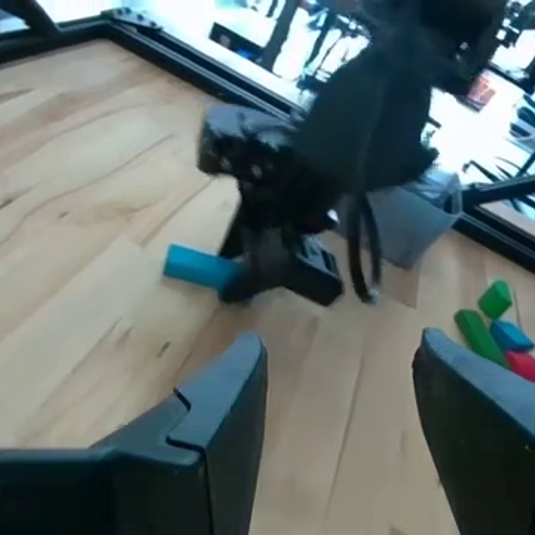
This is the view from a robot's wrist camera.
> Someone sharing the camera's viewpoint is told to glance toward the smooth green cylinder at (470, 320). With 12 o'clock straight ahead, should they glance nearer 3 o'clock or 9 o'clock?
3 o'clock.
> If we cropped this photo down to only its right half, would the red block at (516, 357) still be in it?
Yes.
